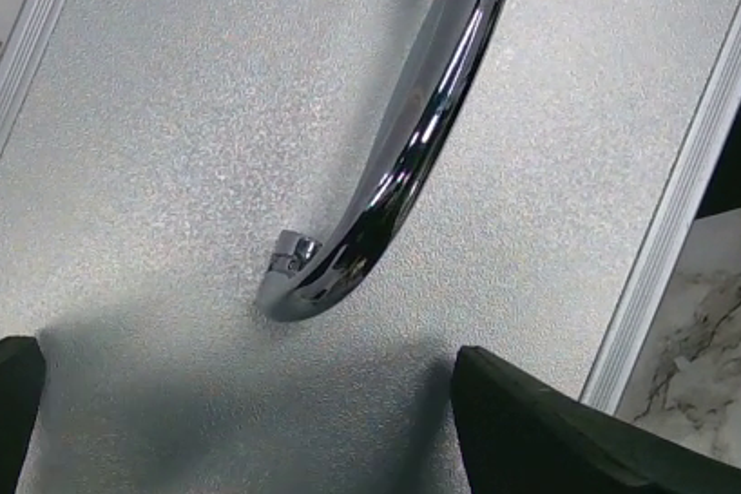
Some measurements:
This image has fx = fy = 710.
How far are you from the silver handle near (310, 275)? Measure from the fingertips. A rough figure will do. ~34 millimetres
